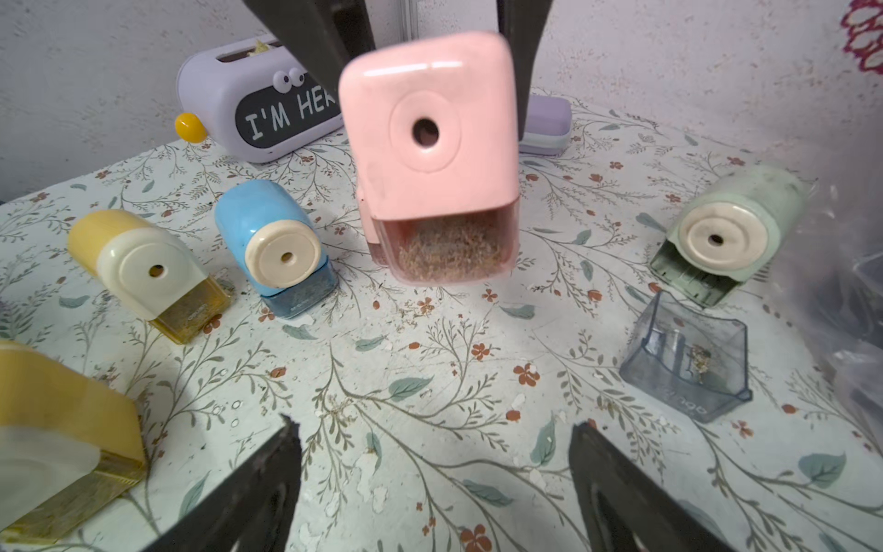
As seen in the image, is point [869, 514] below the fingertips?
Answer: yes
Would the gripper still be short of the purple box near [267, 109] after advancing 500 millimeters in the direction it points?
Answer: no
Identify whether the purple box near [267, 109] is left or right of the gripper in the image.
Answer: left
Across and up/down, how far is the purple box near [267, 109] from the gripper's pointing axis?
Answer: 208 millimeters left; 84 millimeters up
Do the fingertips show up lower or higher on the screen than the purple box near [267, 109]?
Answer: lower
